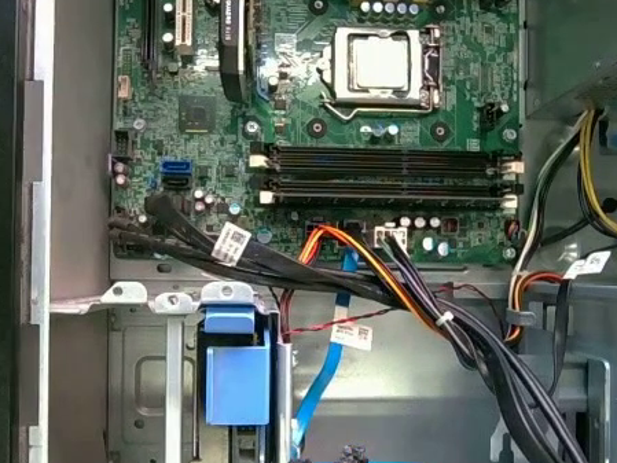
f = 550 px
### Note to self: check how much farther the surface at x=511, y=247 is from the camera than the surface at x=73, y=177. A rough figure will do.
Around 78 mm, I think.

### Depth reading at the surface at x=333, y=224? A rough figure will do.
About 322 mm from the camera.

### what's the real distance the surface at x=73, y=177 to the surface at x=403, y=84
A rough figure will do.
Somewhere around 194 mm.

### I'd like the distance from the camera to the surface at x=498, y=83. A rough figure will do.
It's about 344 mm away.

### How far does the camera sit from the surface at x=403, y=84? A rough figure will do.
It's roughly 333 mm from the lens.

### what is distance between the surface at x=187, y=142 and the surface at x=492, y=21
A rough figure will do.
Somewhere around 201 mm.

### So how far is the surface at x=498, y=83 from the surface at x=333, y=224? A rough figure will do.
Around 136 mm, point to point.

